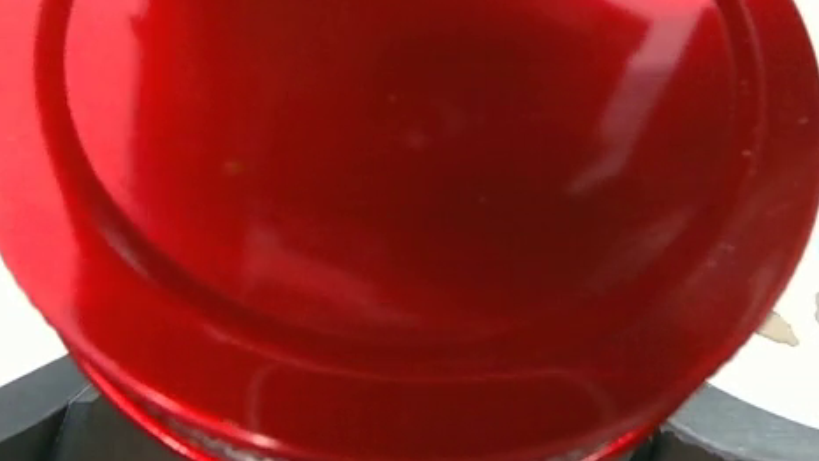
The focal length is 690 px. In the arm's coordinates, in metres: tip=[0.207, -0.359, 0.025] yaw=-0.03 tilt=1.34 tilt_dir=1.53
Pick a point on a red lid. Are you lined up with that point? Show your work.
Red lid: pixel (394, 127)
Spot straight below the gripper: (374, 294)
Offset right in the picture ≈ 0.002 m
Offset up in the picture ≈ -0.022 m (measured in the arm's xy plane; from this camera angle, the point appears above the landing spot)
Picture right, in the arm's axes = (cos(yaw), sin(yaw)) = (cos(-0.03), sin(-0.03)) = (1.000, -0.030)
Picture up, in the arm's axes = (-sin(yaw), cos(yaw)) = (0.030, 1.000)
Move = offset right * picture right + offset up * picture up = 0.002 * (1.000, -0.030) + (-0.022) * (0.030, 1.000) = (0.001, -0.022) m
New position = tip + move = (0.207, -0.359) + (0.001, -0.022) = (0.208, -0.381) m
Distance to move = sqrt(0.001^2 + (-0.022)^2) = 0.022 m
Lined up (within 0.02 m)? 0.022 >= 0.02, so no
